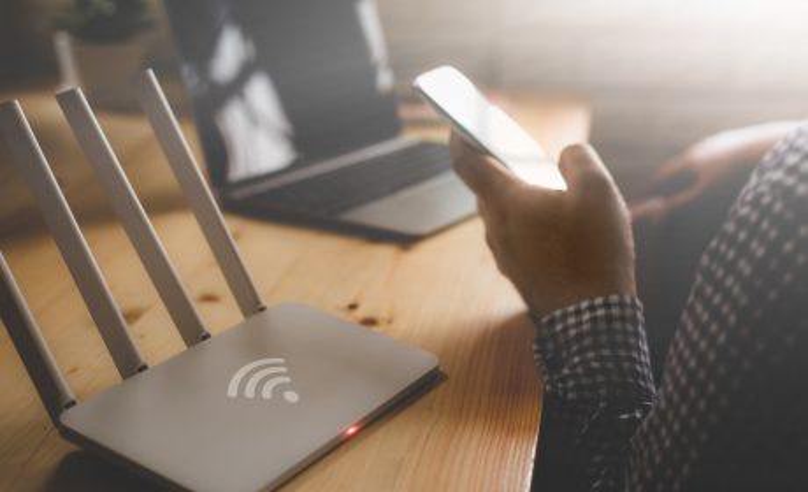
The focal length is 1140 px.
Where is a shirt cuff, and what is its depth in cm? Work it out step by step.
Location: (596, 350)
Endpoints: (534, 345), (647, 354)
Size in pixels = sqrt((647 - 534)**2 + (354 - 345)**2) = 113 px
True size ~ 7.0 cm
Depth = focal length * true size / size in pixels = 1140 * 7.0 / 113 = 70.6 cm
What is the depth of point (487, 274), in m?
0.841
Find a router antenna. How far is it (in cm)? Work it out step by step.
Location: (132, 215)
Endpoints: (67, 90), (197, 341)
Size in pixels = sqrt((197 - 67)**2 + (341 - 90)**2) = 283 px
True size ~ 17.5 cm
Depth = focal length * true size / size in pixels = 1140 * 17.5 / 283 = 70.5 cm
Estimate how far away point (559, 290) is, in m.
0.739
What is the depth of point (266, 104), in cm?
100.4
